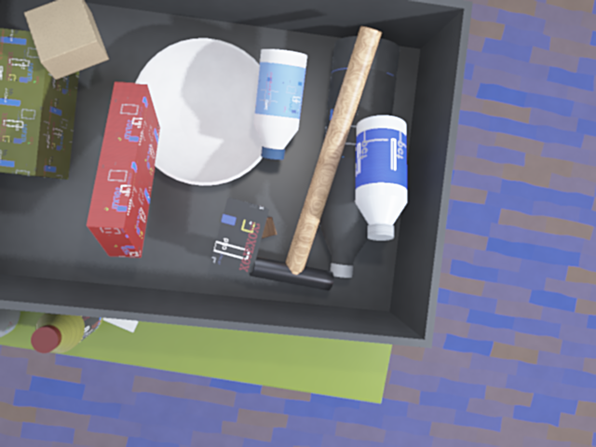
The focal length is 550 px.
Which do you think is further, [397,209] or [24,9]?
[24,9]

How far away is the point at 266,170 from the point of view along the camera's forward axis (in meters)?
0.785

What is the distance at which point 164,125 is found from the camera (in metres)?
0.761

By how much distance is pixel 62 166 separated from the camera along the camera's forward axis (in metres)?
0.736

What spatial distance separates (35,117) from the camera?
2.177 ft

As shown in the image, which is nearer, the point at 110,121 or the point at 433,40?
the point at 110,121

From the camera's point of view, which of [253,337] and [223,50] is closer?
[223,50]

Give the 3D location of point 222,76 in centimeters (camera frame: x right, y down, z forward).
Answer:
(-10.5, -20.3, 76.5)

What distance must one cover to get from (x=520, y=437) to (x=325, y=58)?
1520mm

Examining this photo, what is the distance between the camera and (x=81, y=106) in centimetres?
76.1

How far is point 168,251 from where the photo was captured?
0.778 meters

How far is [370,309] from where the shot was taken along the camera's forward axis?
0.804 metres

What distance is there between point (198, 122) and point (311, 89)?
16.5cm

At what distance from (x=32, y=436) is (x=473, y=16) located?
185.9 cm

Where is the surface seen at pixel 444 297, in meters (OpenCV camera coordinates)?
(0.463, 0.234, 1.747)

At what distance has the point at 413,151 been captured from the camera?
0.776 m

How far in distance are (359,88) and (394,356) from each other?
4.103ft
